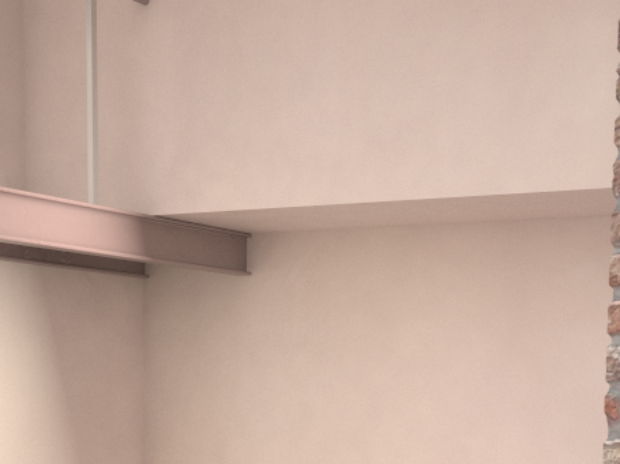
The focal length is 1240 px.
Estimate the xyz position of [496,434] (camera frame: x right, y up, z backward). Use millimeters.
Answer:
(833, -897, -5542)

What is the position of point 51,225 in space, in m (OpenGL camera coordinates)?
(-1.07, 0.00, -5.53)

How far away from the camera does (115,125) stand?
617cm

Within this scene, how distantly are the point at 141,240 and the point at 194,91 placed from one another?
27.4 inches

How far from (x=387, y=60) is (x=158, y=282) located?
2154mm

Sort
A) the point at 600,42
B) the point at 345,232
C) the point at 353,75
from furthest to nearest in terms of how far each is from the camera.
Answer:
the point at 345,232, the point at 353,75, the point at 600,42

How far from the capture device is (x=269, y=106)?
222 inches

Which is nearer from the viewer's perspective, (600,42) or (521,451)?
(600,42)

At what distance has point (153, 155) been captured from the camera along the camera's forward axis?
19.7ft

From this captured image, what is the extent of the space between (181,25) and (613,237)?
4.10 meters

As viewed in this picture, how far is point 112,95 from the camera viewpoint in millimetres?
6195

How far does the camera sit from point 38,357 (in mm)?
6318

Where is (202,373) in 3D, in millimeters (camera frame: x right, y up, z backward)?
(-566, -739, -6623)

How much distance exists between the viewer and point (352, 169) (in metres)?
5.34

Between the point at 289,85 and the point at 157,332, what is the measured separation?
1853 mm

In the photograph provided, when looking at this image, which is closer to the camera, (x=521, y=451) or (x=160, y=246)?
(x=521, y=451)

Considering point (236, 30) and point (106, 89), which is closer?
point (236, 30)

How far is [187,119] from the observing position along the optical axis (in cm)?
591

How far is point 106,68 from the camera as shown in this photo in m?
6.23

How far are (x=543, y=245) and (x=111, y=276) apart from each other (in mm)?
2394

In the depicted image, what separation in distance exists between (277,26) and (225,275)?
1.46 metres

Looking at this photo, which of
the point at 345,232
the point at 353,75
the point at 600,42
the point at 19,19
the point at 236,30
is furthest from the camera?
the point at 19,19

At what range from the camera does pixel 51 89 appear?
644cm
